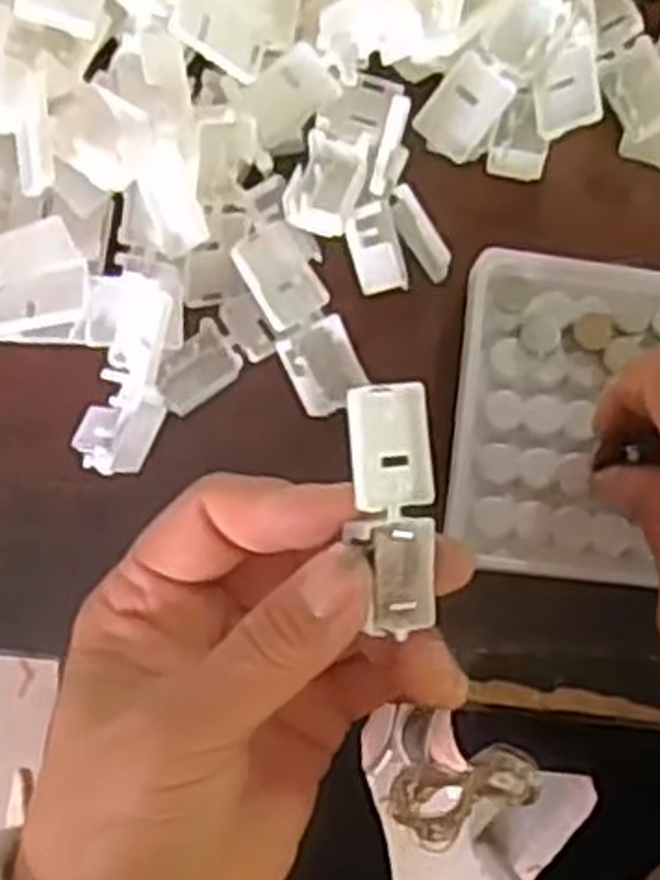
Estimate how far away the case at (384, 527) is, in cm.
25.2
